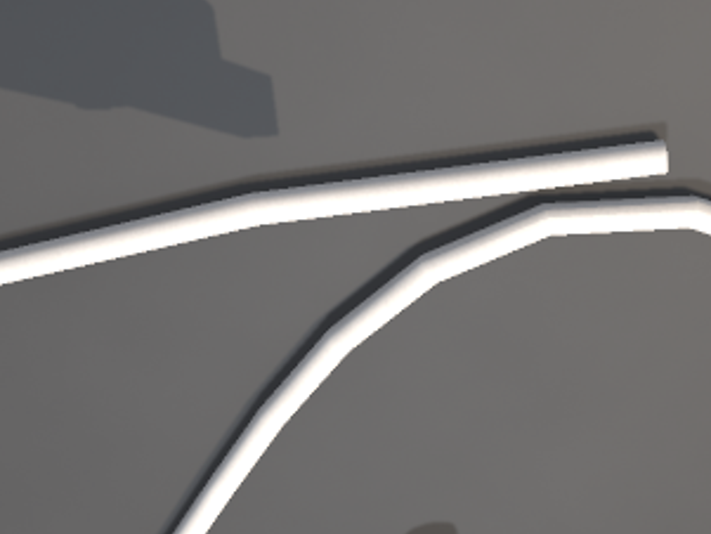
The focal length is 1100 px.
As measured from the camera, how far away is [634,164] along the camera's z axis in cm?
20.9

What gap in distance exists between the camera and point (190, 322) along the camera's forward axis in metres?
0.243

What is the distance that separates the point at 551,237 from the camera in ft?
0.746

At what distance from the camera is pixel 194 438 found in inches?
10.34

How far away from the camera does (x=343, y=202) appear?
8.52 inches
